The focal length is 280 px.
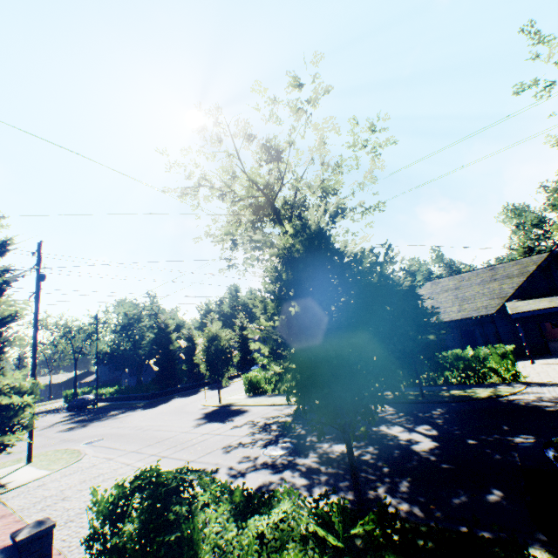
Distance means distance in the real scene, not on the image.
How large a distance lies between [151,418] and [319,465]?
56.5 ft

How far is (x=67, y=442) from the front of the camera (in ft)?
57.0

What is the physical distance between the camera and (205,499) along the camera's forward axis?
149 inches

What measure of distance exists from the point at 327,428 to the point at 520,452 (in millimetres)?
7878

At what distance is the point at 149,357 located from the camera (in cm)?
3994

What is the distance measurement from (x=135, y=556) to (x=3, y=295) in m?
14.1

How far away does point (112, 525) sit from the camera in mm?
4203

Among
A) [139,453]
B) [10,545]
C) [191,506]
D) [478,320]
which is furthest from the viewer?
[478,320]

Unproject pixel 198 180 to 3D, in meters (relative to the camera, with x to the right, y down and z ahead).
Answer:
(-7.26, -8.91, 25.11)

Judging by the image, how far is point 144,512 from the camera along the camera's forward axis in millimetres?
3865

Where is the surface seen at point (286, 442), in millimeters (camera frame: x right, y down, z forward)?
(282, 6230, 10633)

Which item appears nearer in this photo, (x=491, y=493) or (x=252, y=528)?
(x=252, y=528)

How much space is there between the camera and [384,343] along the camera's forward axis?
5293mm

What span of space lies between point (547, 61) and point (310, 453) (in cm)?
2157

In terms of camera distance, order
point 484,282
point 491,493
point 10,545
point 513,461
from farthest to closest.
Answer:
point 484,282, point 513,461, point 491,493, point 10,545

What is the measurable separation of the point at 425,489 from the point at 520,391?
30.7 ft

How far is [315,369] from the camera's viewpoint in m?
5.12

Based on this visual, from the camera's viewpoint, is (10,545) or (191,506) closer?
(191,506)

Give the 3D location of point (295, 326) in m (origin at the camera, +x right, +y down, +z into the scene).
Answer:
(0.35, 1.04, 6.12)

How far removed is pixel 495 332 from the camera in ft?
72.6

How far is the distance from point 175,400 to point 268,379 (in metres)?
13.0

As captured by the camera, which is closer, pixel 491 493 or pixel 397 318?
pixel 397 318

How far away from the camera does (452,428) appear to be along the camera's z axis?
30.5 ft
